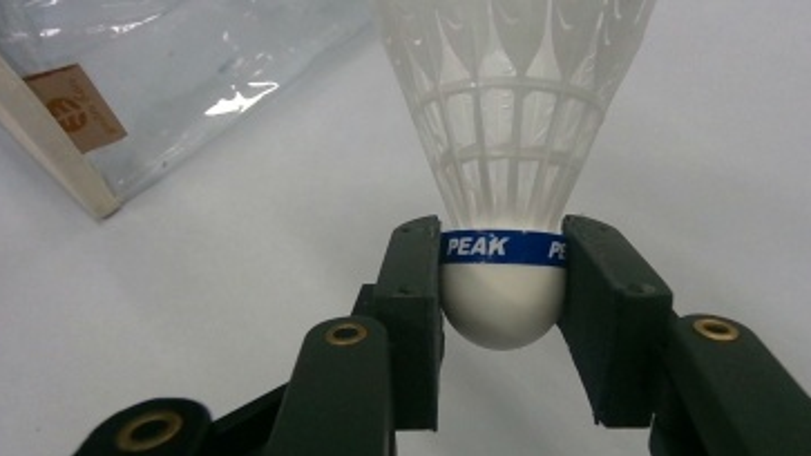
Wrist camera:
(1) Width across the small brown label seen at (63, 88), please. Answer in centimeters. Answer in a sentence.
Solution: The physical width of the small brown label seen at (63, 88) comes out to 1.7 cm.
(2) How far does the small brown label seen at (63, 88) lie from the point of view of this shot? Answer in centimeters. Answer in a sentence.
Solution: Judging by eye, the small brown label seen at (63, 88) is 17.1 cm from the camera.
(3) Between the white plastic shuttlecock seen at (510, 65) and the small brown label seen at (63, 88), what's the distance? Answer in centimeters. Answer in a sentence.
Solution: The distance from the white plastic shuttlecock seen at (510, 65) to the small brown label seen at (63, 88) is 17.7 cm.
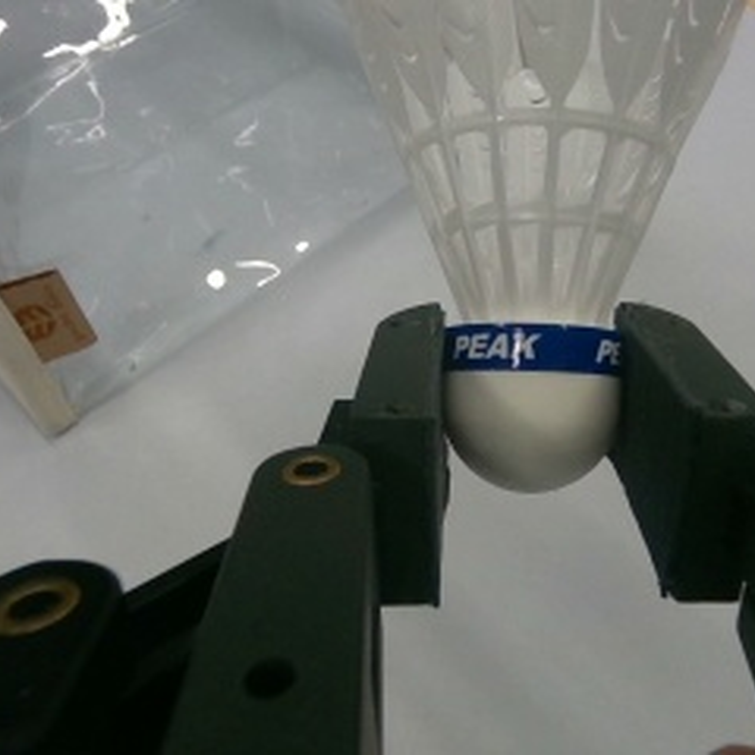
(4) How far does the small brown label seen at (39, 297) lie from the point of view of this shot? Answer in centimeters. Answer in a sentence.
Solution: Judging by eye, the small brown label seen at (39, 297) is 20.3 cm from the camera.
